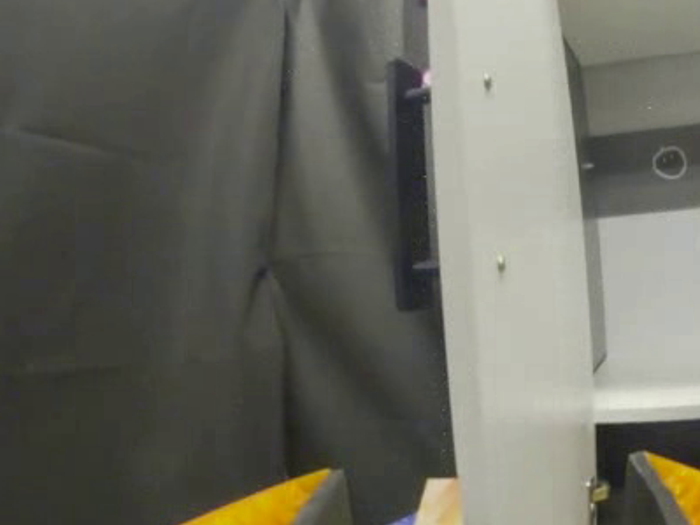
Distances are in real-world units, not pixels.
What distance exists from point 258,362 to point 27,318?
51.4 centimetres

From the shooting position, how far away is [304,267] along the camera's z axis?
1.183m

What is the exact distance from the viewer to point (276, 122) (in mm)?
1285

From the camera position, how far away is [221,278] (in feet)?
3.622

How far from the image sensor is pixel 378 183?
1168mm

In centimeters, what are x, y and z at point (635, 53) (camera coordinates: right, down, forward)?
(36.4, -30.4, 60.9)

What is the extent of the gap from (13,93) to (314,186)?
66.7 centimetres

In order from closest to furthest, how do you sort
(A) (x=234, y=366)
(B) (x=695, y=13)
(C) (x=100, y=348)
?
(B) (x=695, y=13) < (C) (x=100, y=348) < (A) (x=234, y=366)

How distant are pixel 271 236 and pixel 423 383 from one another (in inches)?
18.94

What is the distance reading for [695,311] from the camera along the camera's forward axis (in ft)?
1.934

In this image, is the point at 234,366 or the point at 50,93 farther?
the point at 234,366

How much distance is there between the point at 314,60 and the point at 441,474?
105.6 centimetres

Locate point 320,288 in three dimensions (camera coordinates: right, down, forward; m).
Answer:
(-0.063, 0.063, 1.162)

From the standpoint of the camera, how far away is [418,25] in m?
1.179

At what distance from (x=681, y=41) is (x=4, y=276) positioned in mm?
996

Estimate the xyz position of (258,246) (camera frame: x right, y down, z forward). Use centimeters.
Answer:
(-19.8, -3.5, 120.0)

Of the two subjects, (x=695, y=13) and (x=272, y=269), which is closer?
(x=695, y=13)

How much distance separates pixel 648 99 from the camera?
62.0 cm

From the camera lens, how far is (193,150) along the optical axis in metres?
1.073

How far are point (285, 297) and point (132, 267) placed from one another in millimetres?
368

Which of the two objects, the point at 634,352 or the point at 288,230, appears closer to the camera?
the point at 634,352

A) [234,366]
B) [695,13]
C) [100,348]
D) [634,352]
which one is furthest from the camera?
[234,366]

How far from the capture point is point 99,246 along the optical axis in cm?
87.3
